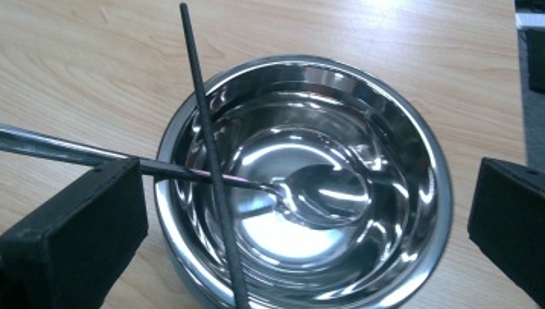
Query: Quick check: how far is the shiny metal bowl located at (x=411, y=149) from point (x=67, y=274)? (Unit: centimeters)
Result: Somewhere around 15.6 centimeters.
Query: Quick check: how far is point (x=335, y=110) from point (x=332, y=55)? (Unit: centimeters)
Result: Somewhere around 8.0 centimeters.
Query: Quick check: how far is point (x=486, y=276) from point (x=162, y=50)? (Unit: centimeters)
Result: Somewhere around 25.8 centimeters.
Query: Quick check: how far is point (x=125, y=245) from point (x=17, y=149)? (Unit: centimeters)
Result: Somewhere around 7.0 centimeters.
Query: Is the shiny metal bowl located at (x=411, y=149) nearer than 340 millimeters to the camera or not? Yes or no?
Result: yes
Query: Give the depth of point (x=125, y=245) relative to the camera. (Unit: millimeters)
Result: That's 75 millimeters.
